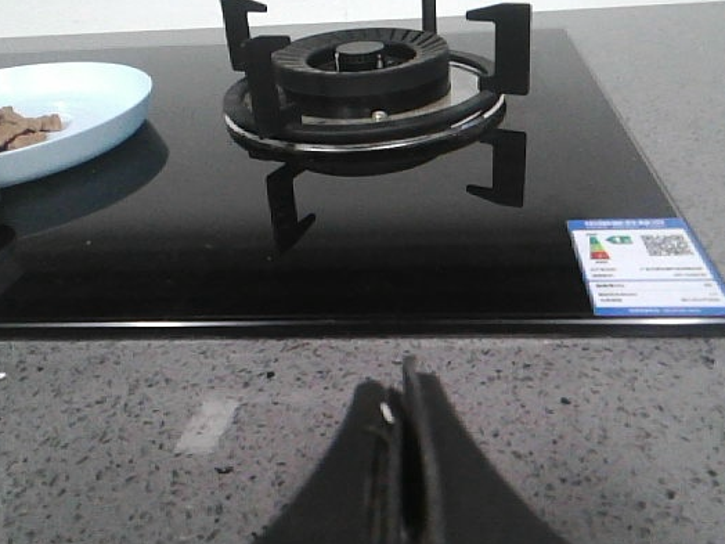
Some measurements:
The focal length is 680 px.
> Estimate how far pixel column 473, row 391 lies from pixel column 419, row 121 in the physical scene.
7.7 inches.
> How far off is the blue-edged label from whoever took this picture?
9.7 inches.
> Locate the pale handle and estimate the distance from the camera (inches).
No pale handle in view, so I can't say.
